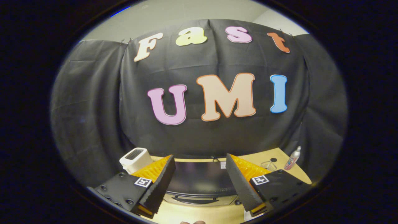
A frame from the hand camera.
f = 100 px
<question>Camera distance of the toaster oven seen at (200, 186) (inches)?</question>
<answer>14.8 in</answer>
<question>For the spot at pixel (224, 100) and the spot at pixel (225, 184), which is farther from the camera?</question>
<answer>the spot at pixel (224, 100)</answer>
<question>what is distance of the spot at pixel (271, 57) to the camera
Give it in inches.</question>
<answer>18.5 in</answer>
<question>The spot at pixel (229, 136) is further than the spot at pixel (149, 173) by how much (inches)?</question>
<answer>22.1 in</answer>
<question>Depth reading at the spot at pixel (203, 101) (inches)?</question>
<answer>24.1 in</answer>
